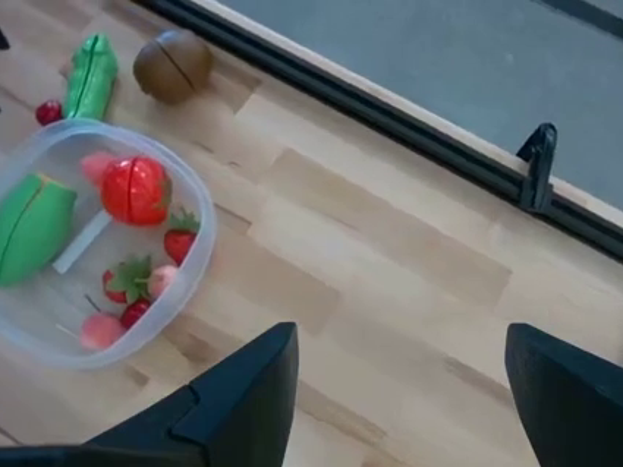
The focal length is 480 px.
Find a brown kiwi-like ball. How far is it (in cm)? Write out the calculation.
Position in the image: (172, 66)
Endpoints: (138, 85), (210, 49)
Size in pixels = sqrt((210 - 138)^2 + (85 - 49)^2) = 80 px
Physical size: about 6.7 cm
Distance = focal length * physical size / size in pixels = 480 * 6.7 / 80 = 40.2 cm
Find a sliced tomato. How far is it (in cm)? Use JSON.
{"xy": [137, 189], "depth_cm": 34.5}
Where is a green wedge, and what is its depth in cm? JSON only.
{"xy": [24, 227], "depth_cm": 34.0}
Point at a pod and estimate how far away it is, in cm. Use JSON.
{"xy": [88, 76], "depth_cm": 39.7}
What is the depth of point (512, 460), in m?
0.36
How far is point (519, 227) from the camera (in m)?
0.40
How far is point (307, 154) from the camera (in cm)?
41.4
